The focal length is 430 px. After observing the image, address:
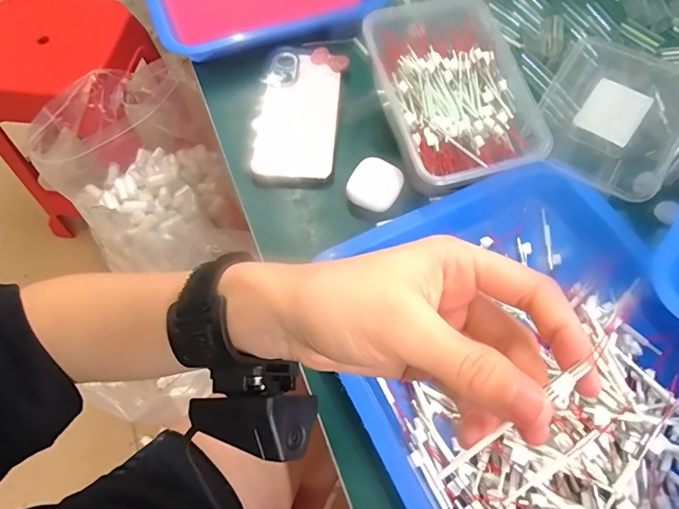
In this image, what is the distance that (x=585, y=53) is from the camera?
1.436 ft

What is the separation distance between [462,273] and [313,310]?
6.2 cm

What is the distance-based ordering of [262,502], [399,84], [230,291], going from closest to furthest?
1. [230,291]
2. [399,84]
3. [262,502]

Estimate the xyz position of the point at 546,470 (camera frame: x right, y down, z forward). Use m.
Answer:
(0.119, 0.124, 0.250)

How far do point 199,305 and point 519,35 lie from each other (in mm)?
476

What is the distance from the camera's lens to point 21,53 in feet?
2.791

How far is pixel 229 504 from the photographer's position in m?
0.462

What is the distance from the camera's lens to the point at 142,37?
0.950m

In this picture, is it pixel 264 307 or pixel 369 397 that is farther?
pixel 369 397

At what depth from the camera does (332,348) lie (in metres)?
0.171

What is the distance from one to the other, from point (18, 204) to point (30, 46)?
2.110ft

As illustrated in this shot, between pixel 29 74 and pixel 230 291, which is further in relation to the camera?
pixel 29 74

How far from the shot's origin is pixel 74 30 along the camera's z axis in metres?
0.872

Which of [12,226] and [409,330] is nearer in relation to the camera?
[409,330]

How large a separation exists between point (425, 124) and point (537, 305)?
230 millimetres

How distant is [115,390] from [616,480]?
54.1cm

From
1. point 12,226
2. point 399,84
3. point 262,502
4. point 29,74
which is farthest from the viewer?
point 12,226

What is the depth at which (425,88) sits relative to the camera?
1.206 feet

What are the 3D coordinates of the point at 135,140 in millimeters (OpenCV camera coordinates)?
(-436, -245, 931)

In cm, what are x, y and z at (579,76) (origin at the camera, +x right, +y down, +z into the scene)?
(23.8, -17.7, 43.1)

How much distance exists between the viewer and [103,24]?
2.944 ft

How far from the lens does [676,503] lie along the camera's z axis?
11.15 inches

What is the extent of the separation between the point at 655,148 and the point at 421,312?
0.381 meters
